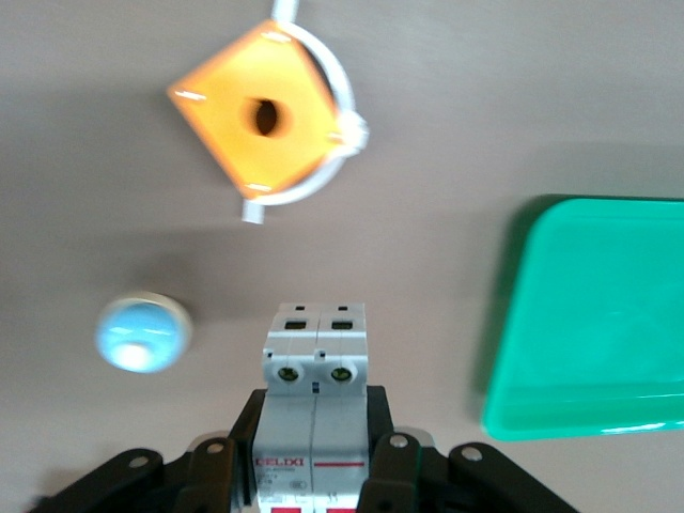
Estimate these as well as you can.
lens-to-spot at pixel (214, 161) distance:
30 centimetres
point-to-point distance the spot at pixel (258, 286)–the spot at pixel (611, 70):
33 centimetres
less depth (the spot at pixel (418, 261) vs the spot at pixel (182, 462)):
the spot at pixel (182, 462)
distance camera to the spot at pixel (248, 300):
35 centimetres
